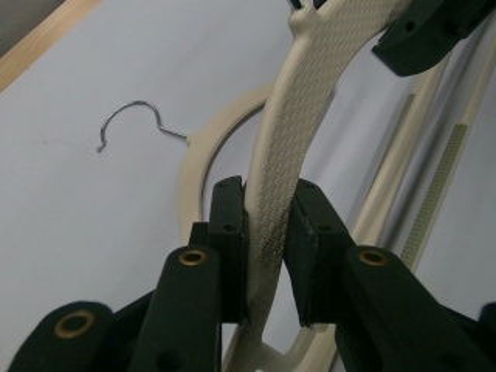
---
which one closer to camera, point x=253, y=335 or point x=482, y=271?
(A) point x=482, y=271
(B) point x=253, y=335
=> B
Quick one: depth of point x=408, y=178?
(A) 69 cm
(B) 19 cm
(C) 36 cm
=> B
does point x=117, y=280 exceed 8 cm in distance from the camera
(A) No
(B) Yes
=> B
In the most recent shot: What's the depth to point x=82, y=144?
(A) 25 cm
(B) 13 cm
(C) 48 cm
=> A
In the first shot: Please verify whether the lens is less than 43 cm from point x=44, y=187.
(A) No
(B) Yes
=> B
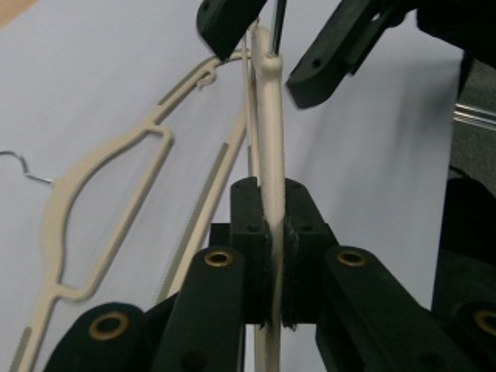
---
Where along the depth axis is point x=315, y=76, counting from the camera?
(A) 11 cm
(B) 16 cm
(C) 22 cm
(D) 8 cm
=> A
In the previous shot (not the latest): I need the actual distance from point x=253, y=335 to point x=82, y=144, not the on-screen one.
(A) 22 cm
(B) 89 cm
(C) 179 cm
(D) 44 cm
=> A
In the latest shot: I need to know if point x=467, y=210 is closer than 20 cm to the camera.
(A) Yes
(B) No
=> B
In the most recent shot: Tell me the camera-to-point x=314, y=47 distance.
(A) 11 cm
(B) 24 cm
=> A
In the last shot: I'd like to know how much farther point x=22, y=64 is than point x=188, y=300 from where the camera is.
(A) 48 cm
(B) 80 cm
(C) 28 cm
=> C
